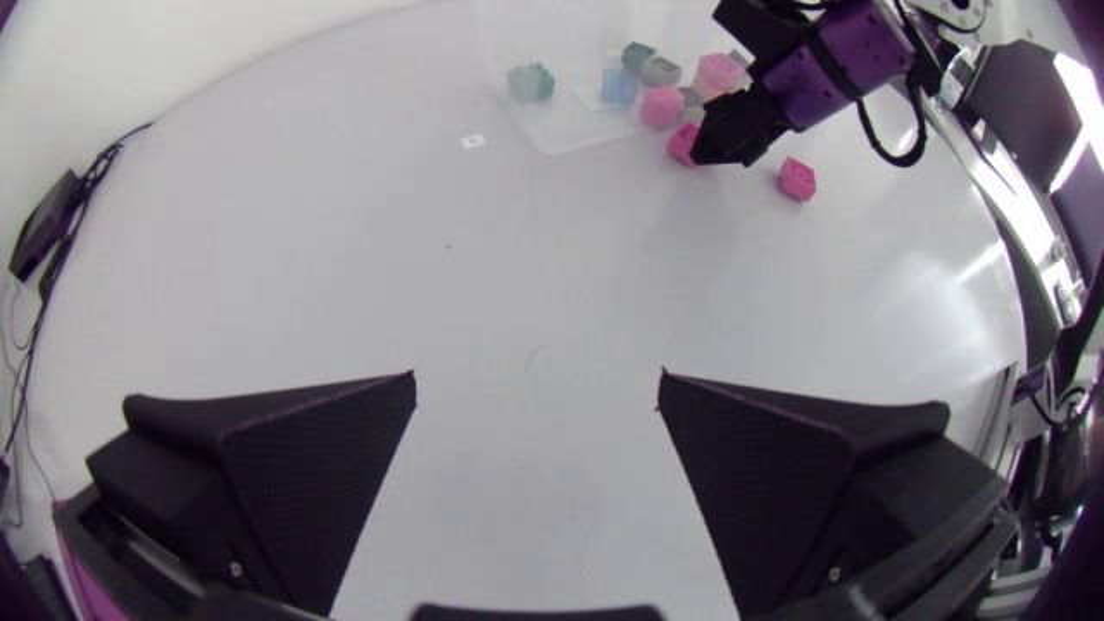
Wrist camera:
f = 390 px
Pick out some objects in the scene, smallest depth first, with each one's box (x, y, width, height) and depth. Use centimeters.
- pink cube: [778, 157, 38, 45]; 28.4 cm
- pink cube: [668, 122, 31, 45]; 29.4 cm
- pink cube: [640, 86, 45, 43]; 30.8 cm
- gray cube: [680, 105, 26, 23]; 32.1 cm

